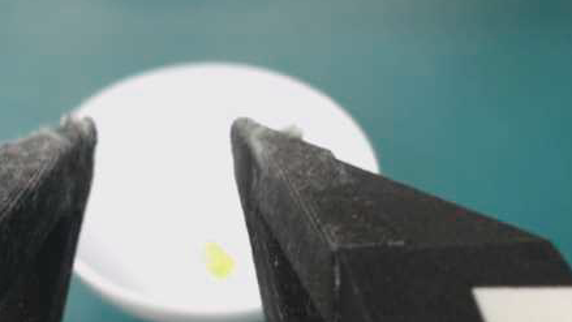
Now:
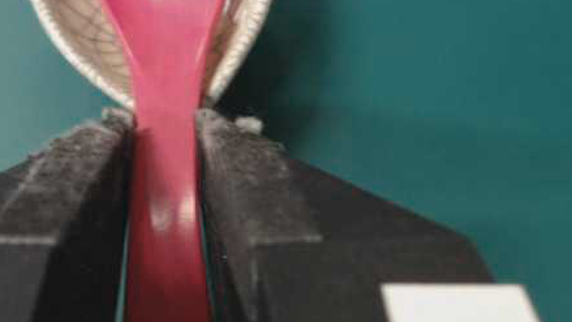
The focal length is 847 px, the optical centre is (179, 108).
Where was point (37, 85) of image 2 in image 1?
out of view
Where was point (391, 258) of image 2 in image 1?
on the gripper
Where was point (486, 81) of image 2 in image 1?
out of view
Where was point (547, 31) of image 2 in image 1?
out of view
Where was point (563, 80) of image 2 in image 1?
out of view
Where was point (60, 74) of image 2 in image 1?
out of view
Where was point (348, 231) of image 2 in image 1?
on the gripper
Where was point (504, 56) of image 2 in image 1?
out of view
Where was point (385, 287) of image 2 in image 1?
on the gripper
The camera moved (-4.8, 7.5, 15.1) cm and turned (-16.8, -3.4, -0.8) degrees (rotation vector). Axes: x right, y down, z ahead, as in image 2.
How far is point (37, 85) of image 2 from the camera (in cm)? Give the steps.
Same point in image 1: out of view, so can't triangulate
Estimated depth ~ 21.3 cm
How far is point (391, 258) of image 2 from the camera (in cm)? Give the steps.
Same point in image 1: it moves with the camera, so can't triangulate
Estimated depth ~ 8.5 cm
